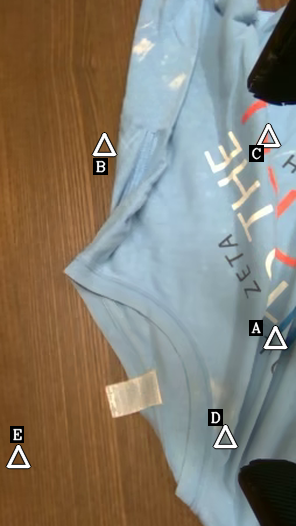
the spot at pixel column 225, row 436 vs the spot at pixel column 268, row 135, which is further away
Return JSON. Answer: {"result": "spot at pixel column 268, row 135"}
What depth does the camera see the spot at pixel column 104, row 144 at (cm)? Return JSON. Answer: {"result_cm": 36.9}
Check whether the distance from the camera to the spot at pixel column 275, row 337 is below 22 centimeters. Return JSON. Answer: {"result": false}
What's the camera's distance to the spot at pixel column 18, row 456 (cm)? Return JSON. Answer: {"result_cm": 31.7}
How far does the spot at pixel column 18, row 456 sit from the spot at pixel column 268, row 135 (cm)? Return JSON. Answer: {"result_cm": 35.7}
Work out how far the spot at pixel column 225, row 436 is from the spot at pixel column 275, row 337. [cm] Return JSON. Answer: {"result_cm": 8.7}
